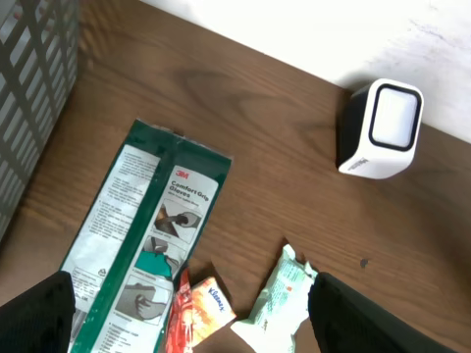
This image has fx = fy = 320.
1. fingertips to the tissue packet located at <267, 329> under 17 cm?
Options: No | Yes
No
